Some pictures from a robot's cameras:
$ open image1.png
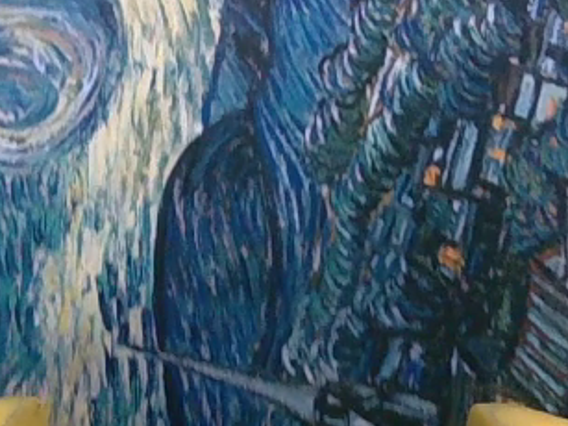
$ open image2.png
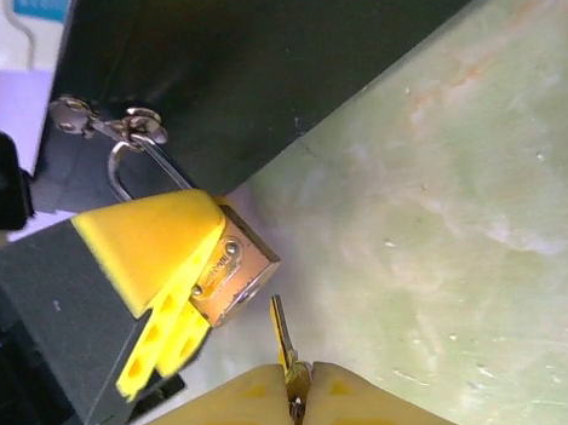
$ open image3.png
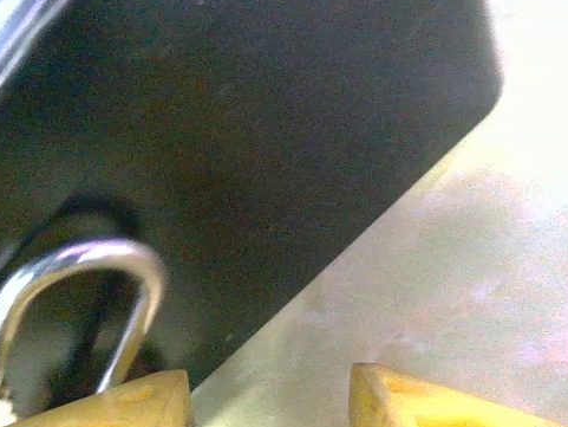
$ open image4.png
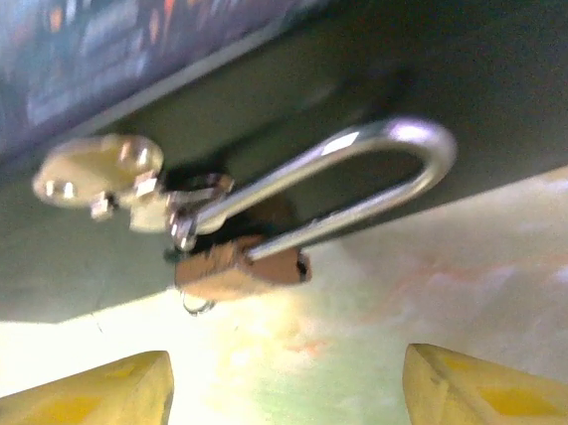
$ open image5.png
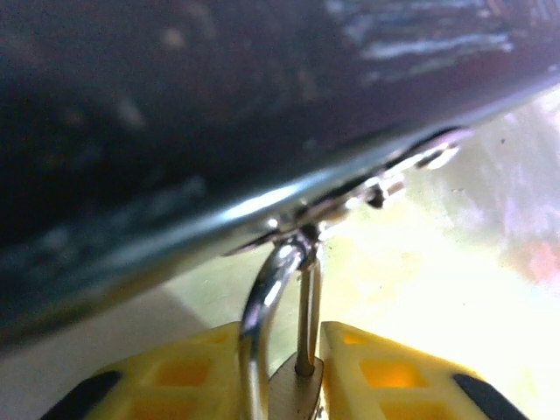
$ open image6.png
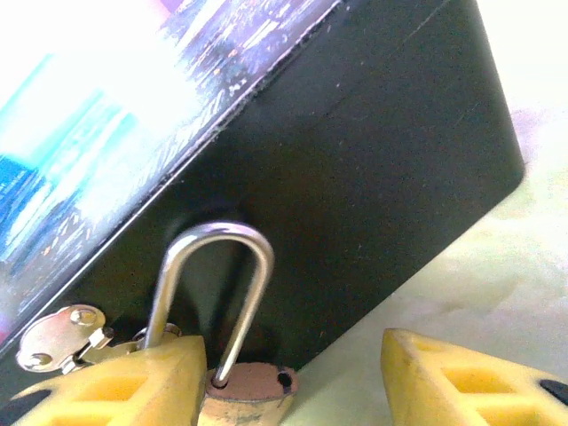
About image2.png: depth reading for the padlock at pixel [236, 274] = 14.1 cm
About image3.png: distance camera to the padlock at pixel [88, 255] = 6.7 cm
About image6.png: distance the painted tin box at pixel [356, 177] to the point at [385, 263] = 3.6 cm
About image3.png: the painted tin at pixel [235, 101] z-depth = 6.6 cm
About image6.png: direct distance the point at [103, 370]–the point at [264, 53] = 7.4 cm
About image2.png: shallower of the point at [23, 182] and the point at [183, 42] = The point at [183, 42]
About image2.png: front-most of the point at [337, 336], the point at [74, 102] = The point at [74, 102]
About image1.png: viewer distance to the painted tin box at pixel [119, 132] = 10.9 cm
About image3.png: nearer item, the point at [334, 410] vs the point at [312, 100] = The point at [312, 100]
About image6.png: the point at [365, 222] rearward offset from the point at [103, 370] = 2.3 cm
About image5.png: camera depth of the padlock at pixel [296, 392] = 8.3 cm
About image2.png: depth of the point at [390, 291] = 17.6 cm
